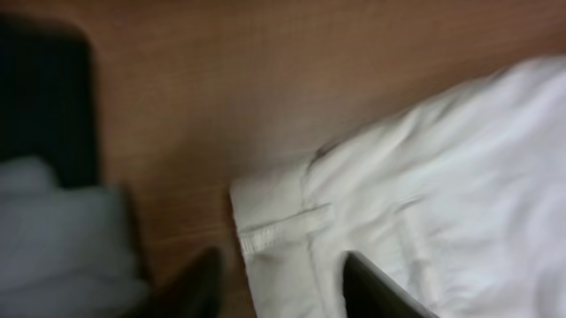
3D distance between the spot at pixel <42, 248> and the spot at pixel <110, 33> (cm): 13.8
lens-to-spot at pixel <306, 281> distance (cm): 17.1
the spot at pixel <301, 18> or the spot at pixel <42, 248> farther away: spot at pixel <301, 18>
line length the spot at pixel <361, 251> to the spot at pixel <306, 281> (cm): 3.8
